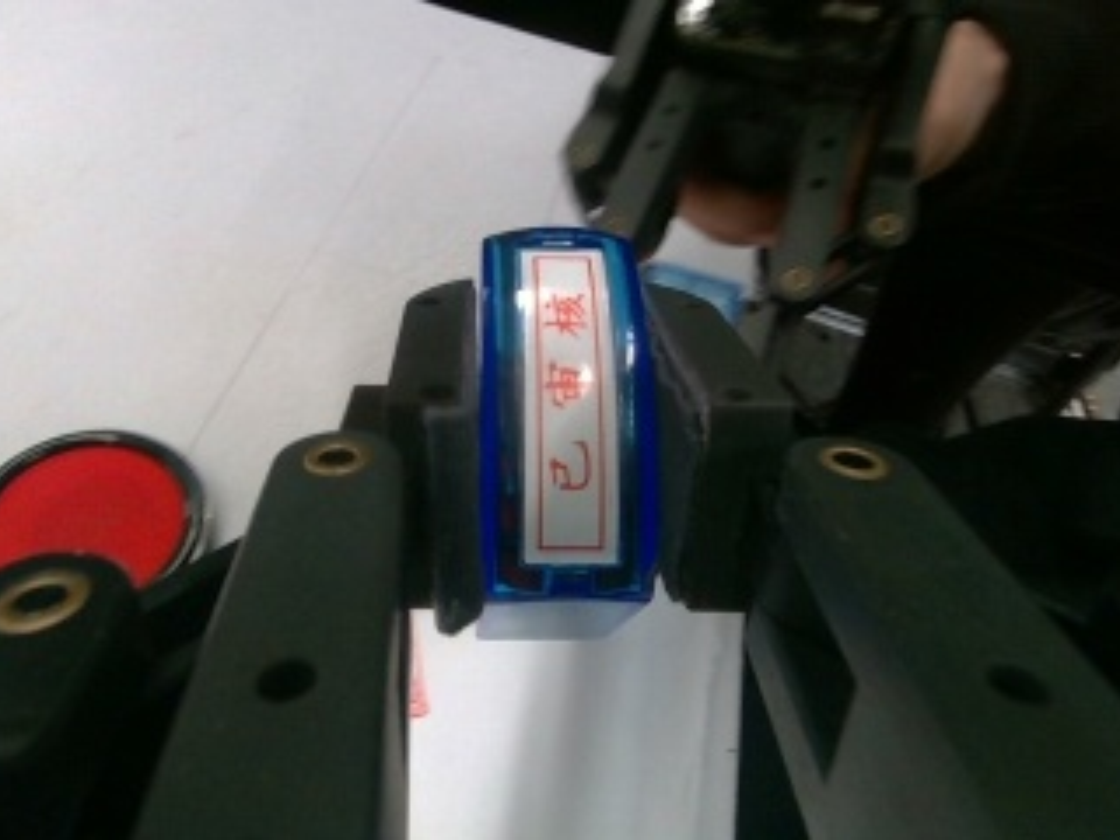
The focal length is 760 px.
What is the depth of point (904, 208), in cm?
16.9
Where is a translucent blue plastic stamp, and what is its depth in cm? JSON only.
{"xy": [568, 516], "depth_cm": 9.7}
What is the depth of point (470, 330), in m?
0.102
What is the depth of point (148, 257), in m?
0.307
